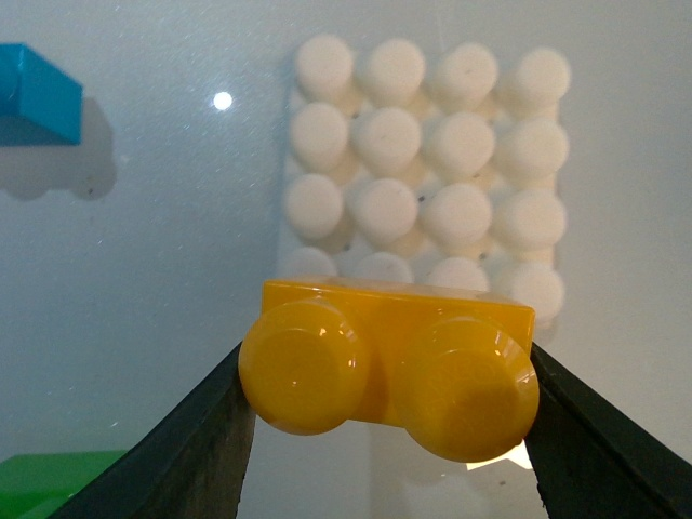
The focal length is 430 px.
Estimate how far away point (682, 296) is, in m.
0.195
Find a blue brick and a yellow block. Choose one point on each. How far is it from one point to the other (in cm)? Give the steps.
Blue brick: pixel (39, 96), depth ~ 17.9 cm
Yellow block: pixel (430, 361), depth ~ 7.7 cm
Difference across the image ~ 16.8 cm
Depth difference = 17.9 - 7.7 = 10.2 cm
Distance = sqrt(difference across the image**2 + depth difference**2) = sqrt(16.8**2 + 10.2**2) = 19.7 cm
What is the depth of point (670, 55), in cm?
20.5
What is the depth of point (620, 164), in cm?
20.1
